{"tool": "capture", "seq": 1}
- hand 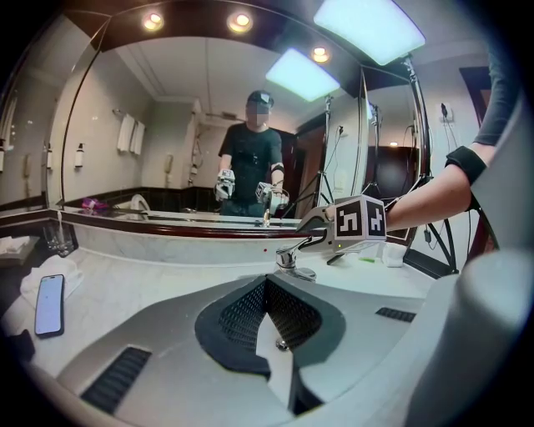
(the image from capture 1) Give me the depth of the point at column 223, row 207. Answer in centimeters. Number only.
100.8
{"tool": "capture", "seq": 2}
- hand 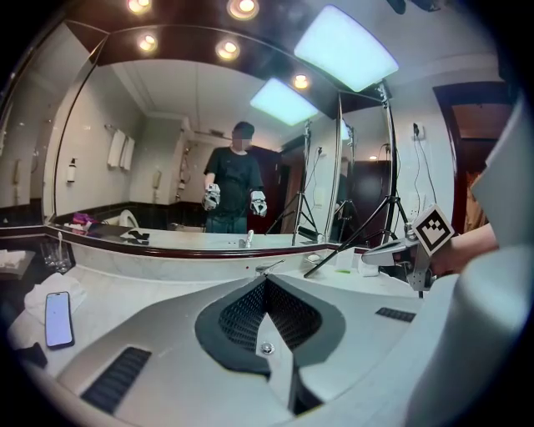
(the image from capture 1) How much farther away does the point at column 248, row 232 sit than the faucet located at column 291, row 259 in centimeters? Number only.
6.4
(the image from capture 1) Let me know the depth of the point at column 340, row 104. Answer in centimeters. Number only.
83.8
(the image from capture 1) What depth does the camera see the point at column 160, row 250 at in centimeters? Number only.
30.7
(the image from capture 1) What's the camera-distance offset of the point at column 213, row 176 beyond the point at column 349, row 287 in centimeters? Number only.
170.1
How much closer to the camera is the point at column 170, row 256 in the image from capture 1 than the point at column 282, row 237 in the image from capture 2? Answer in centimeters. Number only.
78.6
